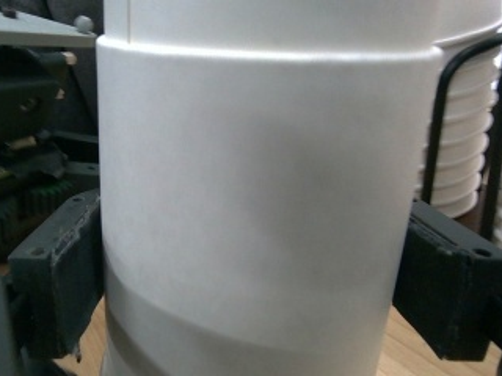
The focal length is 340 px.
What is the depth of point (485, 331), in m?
0.064
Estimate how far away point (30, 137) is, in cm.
13.3
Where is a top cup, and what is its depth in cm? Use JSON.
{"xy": [386, 27], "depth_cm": 4.6}
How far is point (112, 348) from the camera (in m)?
0.079
